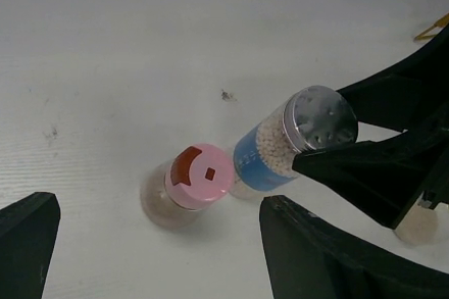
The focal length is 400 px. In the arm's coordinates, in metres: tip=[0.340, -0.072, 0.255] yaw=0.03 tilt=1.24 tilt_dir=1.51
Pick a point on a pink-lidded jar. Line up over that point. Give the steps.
Pink-lidded jar: pixel (180, 190)
Going straight down, the gripper lands at: (96, 259)
Gap right in the image ≈ 0.049 m
Gap up in the image ≈ 0.044 m
Image right, in the arm's axes = (cos(yaw), sin(yaw)) = (cos(0.03), sin(0.03)) = (1.000, 0.030)
Image up, in the arm's axes = (-sin(yaw), cos(yaw)) = (-0.030, 1.000)
Move = gap right × image right + gap up × image up = 0.049 × (1.000, 0.030) + 0.044 × (-0.030, 1.000) = (0.048, 0.045) m
Target = tip + move = (0.340, -0.072) + (0.048, 0.045) = (0.388, -0.027) m
Length of the move = √(0.048² + 0.045²) = 0.066 m
Lined up before the move (within 0.02 m)? 0.066 ≥ 0.02, so no
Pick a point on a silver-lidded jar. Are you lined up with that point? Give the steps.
Silver-lidded jar: pixel (315, 119)
Going straight down, the gripper lands at: (96, 259)
Gap right in the image ≈ 0.137 m
Gap up in the image ≈ 0.090 m
Image right, in the arm's axes = (cos(yaw), sin(yaw)) = (cos(0.03), sin(0.03)) = (1.000, 0.030)
Image up, in the arm's axes = (-sin(yaw), cos(yaw)) = (-0.030, 1.000)
Move = gap right × image right + gap up × image up = 0.137 × (1.000, 0.030) + 0.090 × (-0.030, 1.000) = (0.134, 0.094) m
Target = tip + move = (0.340, -0.072) + (0.134, 0.094) = (0.474, 0.022) m
Length of the move = √(0.134² + 0.094²) = 0.164 m
Lined up (within 0.02 m)? 0.164 ≥ 0.02, so no
